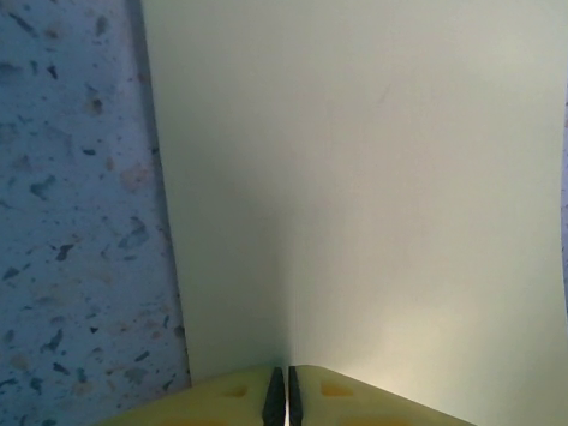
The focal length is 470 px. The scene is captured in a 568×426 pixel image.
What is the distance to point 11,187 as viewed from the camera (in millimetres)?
60

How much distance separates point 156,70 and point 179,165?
1.4 centimetres

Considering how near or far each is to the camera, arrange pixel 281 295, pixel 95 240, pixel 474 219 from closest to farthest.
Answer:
pixel 95 240
pixel 281 295
pixel 474 219

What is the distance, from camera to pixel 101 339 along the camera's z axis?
7.2 cm

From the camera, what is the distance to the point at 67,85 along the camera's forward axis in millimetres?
60

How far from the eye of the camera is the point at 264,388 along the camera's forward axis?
3.06 inches

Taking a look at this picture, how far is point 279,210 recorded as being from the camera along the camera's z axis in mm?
84

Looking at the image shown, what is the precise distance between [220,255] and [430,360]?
67 mm

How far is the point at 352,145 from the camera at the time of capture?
8.8 cm

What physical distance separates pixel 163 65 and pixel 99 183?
19 mm

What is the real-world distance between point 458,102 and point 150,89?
0.06 meters

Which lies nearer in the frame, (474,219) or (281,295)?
(281,295)

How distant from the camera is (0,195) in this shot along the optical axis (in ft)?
0.20

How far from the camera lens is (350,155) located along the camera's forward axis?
8.8 cm

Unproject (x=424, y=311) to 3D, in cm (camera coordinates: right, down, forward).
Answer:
(3.3, 2.3, 11.0)

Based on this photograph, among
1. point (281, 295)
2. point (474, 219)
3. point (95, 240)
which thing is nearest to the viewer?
point (95, 240)

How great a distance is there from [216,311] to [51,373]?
2.8cm

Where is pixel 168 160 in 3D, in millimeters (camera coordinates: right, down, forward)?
(-17, -8, 70)

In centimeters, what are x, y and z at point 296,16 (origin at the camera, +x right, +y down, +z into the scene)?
(0.2, -3.1, 7.5)

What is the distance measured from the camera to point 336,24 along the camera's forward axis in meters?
0.08

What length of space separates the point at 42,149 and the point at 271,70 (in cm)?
3.6

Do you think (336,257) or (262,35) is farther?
(336,257)

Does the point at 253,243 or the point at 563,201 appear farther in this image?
the point at 563,201
